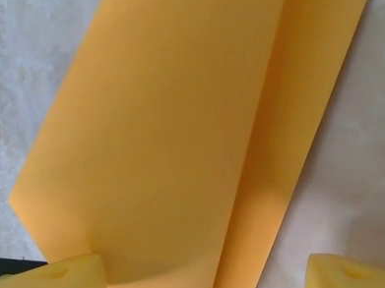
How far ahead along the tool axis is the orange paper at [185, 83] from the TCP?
About 1.7 cm.
